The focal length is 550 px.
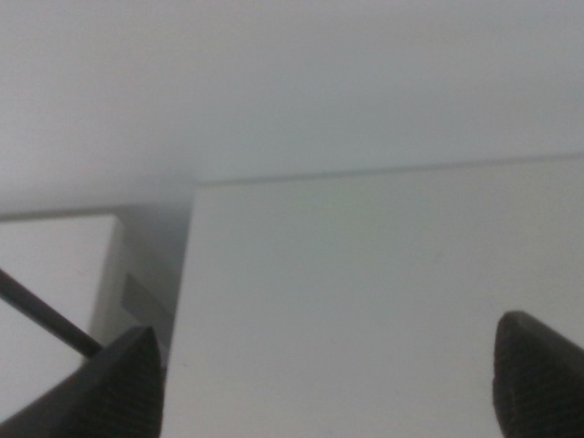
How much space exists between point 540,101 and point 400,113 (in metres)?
0.14

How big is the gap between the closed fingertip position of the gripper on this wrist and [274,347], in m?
0.47

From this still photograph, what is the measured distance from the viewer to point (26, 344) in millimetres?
658

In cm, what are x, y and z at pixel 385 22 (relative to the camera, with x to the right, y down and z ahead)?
(8.1, -17.2, 48.0)

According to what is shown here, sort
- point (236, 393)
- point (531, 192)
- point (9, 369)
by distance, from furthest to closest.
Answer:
point (9, 369) > point (531, 192) > point (236, 393)

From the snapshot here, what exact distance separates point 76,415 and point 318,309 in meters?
0.52

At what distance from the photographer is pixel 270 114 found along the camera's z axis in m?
0.59

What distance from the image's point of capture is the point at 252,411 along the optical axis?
54.9 centimetres

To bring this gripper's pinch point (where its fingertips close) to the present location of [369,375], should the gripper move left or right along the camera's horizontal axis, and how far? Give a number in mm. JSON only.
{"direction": "right", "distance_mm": 66}

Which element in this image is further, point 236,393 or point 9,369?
point 9,369

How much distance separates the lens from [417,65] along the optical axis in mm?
517

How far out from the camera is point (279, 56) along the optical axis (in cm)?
52.1

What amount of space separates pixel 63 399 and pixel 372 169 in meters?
0.60

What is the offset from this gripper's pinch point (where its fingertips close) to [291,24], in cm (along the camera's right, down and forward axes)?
(-1.1, -20.1, 37.1)

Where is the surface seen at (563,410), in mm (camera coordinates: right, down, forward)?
(44, 31, 87)

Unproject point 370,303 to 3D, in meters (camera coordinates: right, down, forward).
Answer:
(0.083, 0.090, 0.580)

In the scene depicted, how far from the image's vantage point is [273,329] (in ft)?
1.94

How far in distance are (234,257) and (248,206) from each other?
0.240 feet

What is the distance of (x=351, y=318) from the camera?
0.58 metres

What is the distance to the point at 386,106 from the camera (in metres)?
0.57

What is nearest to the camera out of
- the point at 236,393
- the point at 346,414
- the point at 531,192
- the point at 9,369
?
the point at 346,414

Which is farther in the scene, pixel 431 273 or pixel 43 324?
pixel 431 273

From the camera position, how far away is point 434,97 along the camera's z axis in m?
0.55

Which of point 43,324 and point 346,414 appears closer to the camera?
point 43,324

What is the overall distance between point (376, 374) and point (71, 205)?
1.574 feet

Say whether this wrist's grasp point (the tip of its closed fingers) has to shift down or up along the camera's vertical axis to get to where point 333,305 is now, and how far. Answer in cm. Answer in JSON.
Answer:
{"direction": "down", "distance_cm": 6.5}

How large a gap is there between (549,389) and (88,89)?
0.57 m
